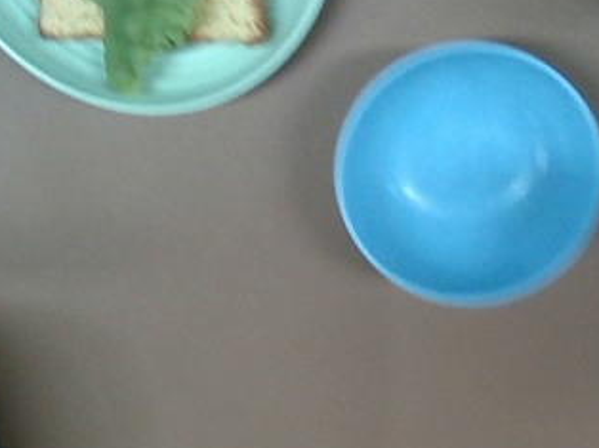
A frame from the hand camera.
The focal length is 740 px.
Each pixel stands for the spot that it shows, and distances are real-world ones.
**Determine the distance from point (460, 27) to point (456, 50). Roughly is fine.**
About 5 centimeters.

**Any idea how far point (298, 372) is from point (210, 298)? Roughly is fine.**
I'd say 7 centimeters.

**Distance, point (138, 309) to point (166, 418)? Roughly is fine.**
8 centimeters or so.

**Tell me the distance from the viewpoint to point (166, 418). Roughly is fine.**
Depth: 51 centimeters.

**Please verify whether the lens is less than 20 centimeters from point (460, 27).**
No

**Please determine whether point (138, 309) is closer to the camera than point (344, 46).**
No

